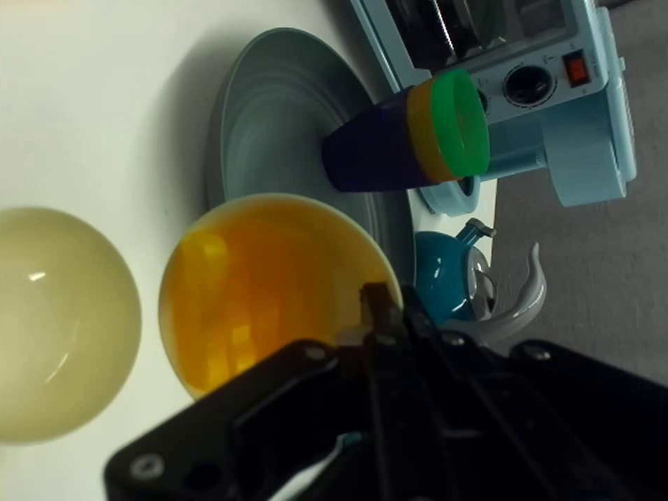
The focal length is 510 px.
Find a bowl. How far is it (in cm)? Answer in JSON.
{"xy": [23, 315], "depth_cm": 19.7}
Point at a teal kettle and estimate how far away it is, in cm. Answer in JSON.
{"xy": [456, 286], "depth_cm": 45.8}
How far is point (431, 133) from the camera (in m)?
0.350
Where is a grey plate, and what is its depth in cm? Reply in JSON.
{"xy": [292, 92], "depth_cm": 38.5}
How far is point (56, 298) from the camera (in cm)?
20.6
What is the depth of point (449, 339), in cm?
12.8
